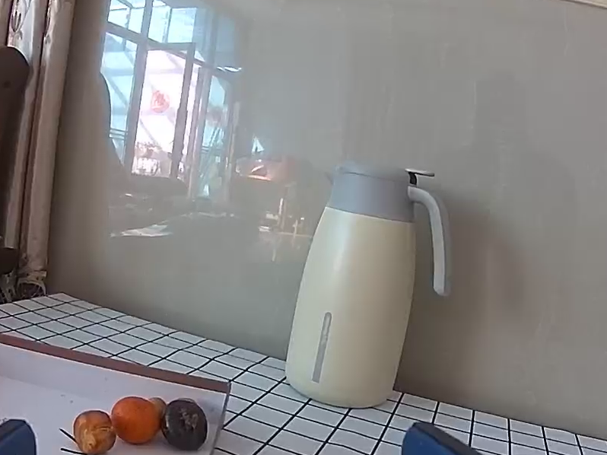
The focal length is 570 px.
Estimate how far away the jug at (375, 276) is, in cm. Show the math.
True size: about 26.6 cm
Endpoints: (346, 405), (401, 168)
Size in the image = sqrt((401 - 346)^2 + (405 - 168)^2) = 243 px
Distance = focal length * true size / size in the image = 570 * 26.6 / 243 = 62.4 cm
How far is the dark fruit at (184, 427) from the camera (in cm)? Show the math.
True size: about 4.5 cm
Endpoints: (181, 451), (189, 399)
Size in the image = sqrt((189 - 181)^2 + (451 - 399)^2) = 53 px
Distance = focal length * true size / size in the image = 570 * 4.5 / 53 = 48.4 cm
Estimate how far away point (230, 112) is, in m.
0.790
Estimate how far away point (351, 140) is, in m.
0.719
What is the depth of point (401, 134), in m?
0.686
